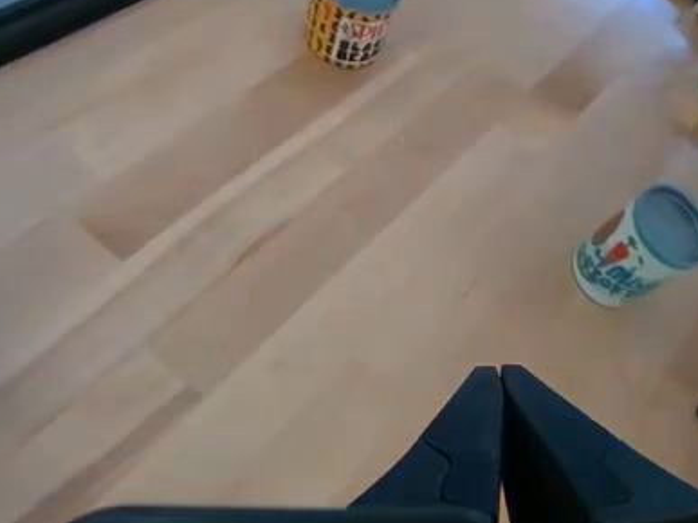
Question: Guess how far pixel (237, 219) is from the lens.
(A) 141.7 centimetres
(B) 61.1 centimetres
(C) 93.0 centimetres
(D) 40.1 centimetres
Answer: (D) 40.1 centimetres

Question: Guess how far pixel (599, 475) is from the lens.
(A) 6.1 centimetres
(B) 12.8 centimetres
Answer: (A) 6.1 centimetres

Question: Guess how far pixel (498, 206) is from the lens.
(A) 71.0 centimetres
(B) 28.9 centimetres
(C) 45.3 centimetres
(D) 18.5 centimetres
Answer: (C) 45.3 centimetres

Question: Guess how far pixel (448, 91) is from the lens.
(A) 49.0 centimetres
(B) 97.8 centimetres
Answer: (A) 49.0 centimetres

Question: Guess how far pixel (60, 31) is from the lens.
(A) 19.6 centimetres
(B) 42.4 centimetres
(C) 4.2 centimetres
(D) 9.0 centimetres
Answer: (B) 42.4 centimetres

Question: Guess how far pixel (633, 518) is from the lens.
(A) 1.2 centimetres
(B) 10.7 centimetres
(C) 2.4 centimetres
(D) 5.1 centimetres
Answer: (D) 5.1 centimetres

